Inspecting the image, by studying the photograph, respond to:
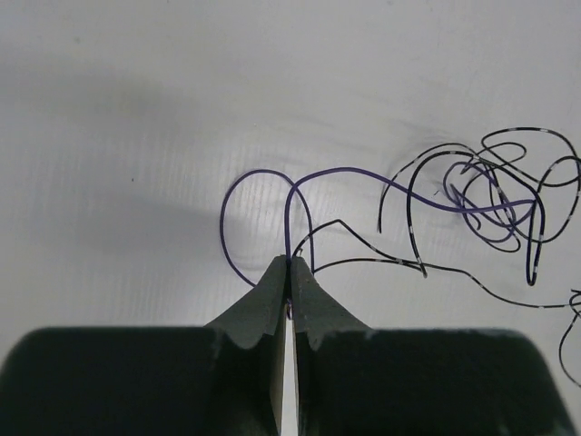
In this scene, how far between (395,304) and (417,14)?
0.639 ft

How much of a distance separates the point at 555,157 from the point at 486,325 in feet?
0.467

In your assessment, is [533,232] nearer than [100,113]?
No

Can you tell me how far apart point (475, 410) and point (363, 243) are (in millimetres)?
210

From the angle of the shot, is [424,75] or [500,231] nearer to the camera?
[424,75]

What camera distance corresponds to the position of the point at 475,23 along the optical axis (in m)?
0.233

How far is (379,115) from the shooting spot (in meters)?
0.223

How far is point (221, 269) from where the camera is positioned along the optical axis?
0.211 m

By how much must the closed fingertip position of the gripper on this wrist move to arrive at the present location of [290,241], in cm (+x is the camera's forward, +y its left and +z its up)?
(6.9, -0.9, 0.7)

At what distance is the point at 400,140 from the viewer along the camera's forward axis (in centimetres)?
22.9

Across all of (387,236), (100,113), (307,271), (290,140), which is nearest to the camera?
(307,271)

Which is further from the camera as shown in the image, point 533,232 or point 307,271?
point 533,232

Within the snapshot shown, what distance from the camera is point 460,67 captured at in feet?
0.770

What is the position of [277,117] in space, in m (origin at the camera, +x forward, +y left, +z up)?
(0.207, 0.001, 0.064)

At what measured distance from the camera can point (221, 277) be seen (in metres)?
0.211

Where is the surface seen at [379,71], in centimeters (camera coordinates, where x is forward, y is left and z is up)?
(22.0, -6.4, 9.8)

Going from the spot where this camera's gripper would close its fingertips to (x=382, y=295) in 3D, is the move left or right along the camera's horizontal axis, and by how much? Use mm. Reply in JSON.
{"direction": "right", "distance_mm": 74}

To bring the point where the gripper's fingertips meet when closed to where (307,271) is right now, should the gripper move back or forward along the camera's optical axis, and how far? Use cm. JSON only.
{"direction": "back", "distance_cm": 2.9}

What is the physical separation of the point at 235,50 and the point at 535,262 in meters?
0.274

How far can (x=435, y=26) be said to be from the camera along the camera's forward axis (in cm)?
22.6

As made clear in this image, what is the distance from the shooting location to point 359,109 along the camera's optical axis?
21.9 cm

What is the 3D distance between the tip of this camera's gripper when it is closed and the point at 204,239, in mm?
71

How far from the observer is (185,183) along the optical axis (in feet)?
0.652

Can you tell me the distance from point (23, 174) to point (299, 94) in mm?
153

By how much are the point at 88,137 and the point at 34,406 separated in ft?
0.608

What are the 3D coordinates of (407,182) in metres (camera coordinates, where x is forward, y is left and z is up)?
(0.234, -0.087, 0.029)

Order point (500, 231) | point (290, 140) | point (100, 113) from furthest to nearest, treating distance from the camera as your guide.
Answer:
point (500, 231), point (290, 140), point (100, 113)
